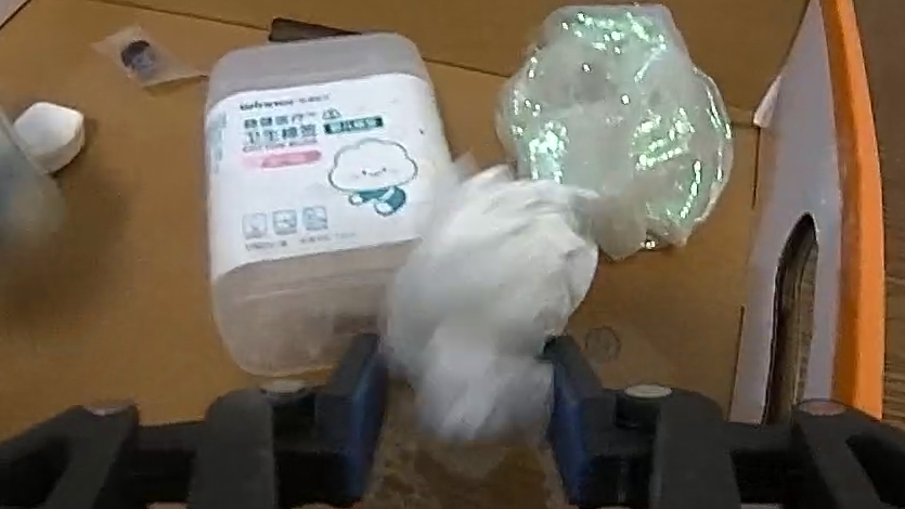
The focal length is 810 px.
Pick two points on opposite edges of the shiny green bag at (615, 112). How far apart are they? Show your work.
True span: about 6.9 cm
Opposite edges: (534, 38), (715, 204)
Span in the image = sqrt((715 - 534)^2 + (204 - 38)^2) = 246 px
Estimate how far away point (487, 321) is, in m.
0.127
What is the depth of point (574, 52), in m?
0.210
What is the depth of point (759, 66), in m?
0.252
